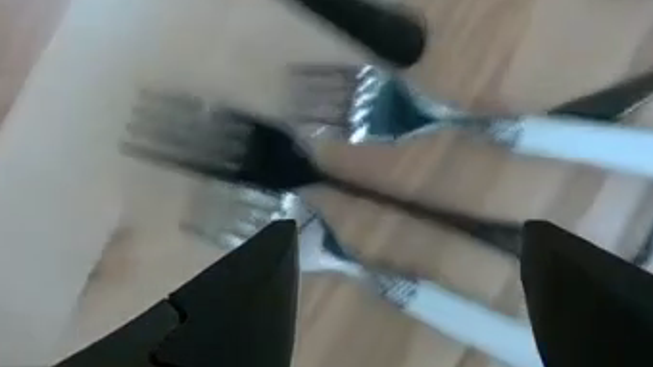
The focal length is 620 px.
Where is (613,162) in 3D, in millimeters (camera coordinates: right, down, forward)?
(104, -8, 221)

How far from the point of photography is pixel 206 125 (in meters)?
0.200

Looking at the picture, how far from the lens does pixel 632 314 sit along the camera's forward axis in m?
0.071

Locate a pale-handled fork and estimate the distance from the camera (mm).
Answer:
(521,139), 213 mm

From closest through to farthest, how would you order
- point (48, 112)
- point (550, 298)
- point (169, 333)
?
point (169, 333), point (550, 298), point (48, 112)

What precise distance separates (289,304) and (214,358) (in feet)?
0.101

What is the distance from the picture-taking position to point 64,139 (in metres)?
0.193

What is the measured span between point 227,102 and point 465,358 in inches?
5.04

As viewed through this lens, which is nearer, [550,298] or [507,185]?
[550,298]

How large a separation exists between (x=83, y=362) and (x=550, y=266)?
6.4 centimetres

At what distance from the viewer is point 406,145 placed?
212mm

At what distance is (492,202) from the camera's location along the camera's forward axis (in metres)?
0.222

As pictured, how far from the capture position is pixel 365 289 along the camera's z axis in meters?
0.221

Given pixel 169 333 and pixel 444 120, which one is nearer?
pixel 169 333

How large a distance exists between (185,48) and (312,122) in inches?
1.82

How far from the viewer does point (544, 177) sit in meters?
0.224

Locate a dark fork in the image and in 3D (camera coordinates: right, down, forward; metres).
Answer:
[308, 173], at (-0.006, -0.003, 0.208)

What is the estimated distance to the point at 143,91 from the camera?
19.4 cm

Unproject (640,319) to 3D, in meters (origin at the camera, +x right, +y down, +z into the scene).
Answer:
(0.035, 0.015, 0.069)
